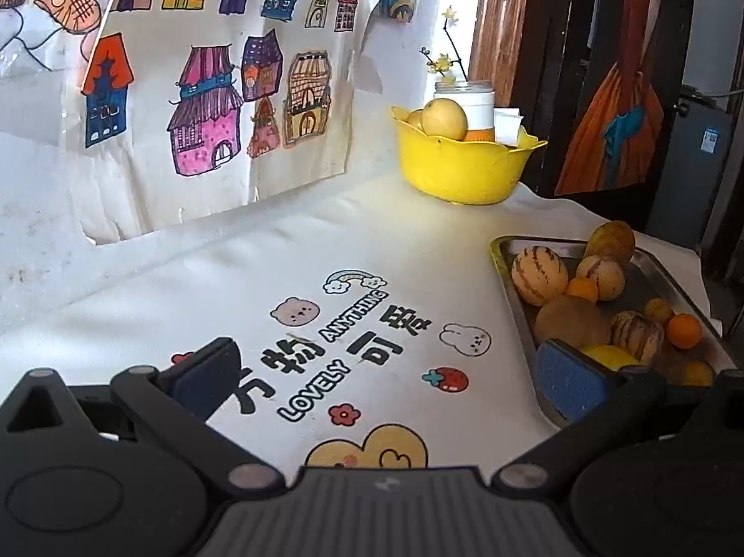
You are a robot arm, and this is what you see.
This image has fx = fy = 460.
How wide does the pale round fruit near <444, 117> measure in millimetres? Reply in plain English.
Close to 57 millimeters.
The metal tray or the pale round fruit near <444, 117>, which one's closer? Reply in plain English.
The metal tray.
